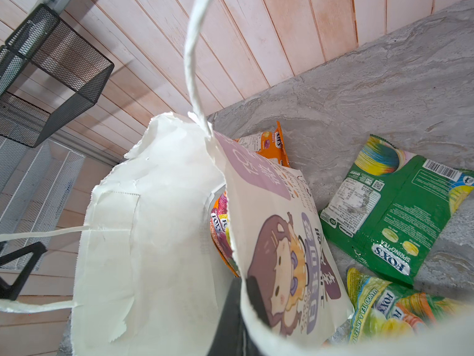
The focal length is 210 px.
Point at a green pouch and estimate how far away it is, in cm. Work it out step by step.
Location: (400, 206)
Edges: (358, 261), (425, 158)
Apparent span = sqrt((425 - 358)**2 + (261 - 158)**2) = 123 px
Physical span ~ 15.9 cm
Depth = focal length * physical span / apparent span = 210 * 15.9 / 123 = 27.1 cm
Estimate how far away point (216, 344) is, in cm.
6.1
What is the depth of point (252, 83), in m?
0.54
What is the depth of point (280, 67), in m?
0.49
